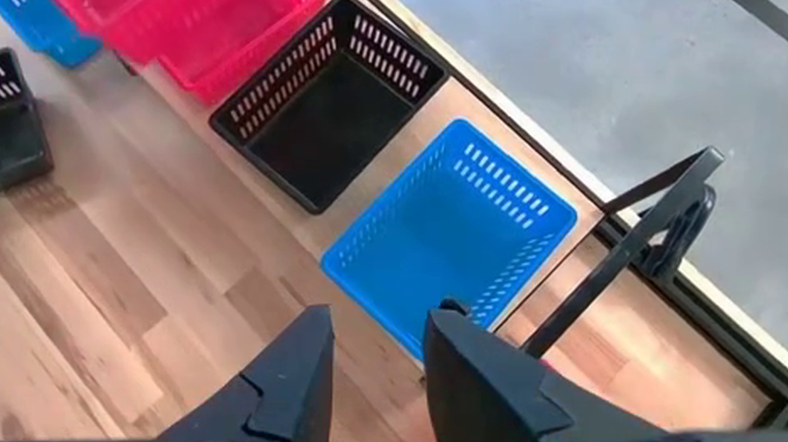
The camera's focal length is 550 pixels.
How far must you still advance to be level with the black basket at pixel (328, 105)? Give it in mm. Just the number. 384
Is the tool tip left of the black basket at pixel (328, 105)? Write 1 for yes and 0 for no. 0
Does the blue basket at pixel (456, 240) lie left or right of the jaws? right
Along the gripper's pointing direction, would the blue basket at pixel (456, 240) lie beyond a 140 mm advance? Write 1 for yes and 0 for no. 1
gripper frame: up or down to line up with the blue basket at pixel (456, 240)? down
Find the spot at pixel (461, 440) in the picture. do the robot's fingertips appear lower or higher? higher
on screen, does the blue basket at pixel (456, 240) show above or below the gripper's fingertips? above
